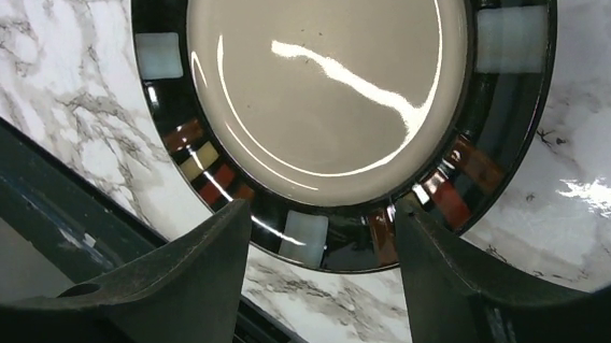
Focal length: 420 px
the plate at (343, 49) ahead of fingertips along the gripper's axis:
8.7 cm
TCP lateral offset to the plate at (343, 49):
0.9 cm right
